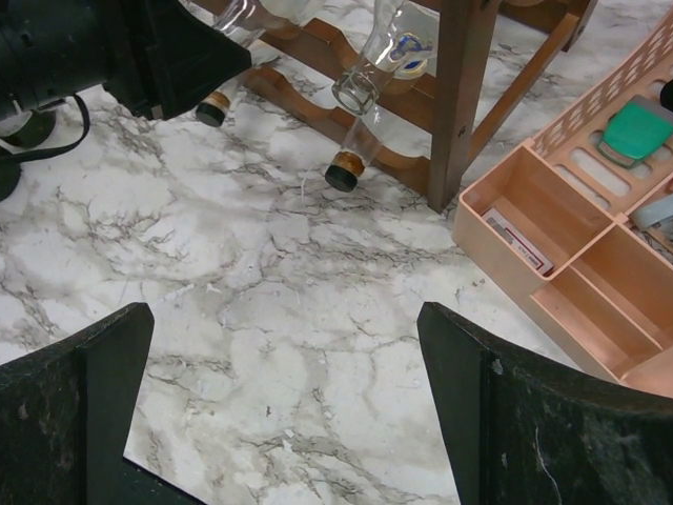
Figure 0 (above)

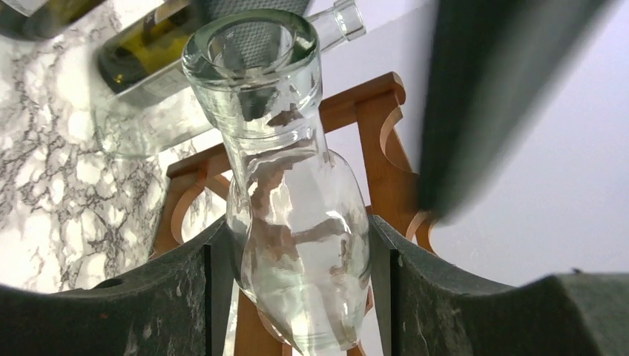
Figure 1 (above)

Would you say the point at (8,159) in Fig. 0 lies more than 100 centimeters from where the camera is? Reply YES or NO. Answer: NO
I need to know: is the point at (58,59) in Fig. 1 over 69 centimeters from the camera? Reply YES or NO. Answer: NO
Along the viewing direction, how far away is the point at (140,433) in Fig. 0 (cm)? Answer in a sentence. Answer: The camera is separated from the point at (140,433) in Fig. 0 by 41 centimeters.
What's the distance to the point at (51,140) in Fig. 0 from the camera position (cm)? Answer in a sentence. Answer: The camera sees the point at (51,140) in Fig. 0 at a depth of 53 centimeters.
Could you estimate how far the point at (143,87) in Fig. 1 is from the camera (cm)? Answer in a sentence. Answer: The camera depth at the point at (143,87) in Fig. 1 is 30 centimeters.
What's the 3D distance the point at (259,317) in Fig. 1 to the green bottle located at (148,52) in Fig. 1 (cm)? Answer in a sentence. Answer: A straight line from the point at (259,317) in Fig. 1 to the green bottle located at (148,52) in Fig. 1 would be 26 centimeters long.
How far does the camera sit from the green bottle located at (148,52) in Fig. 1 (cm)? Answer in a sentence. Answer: The camera is separated from the green bottle located at (148,52) in Fig. 1 by 31 centimeters.
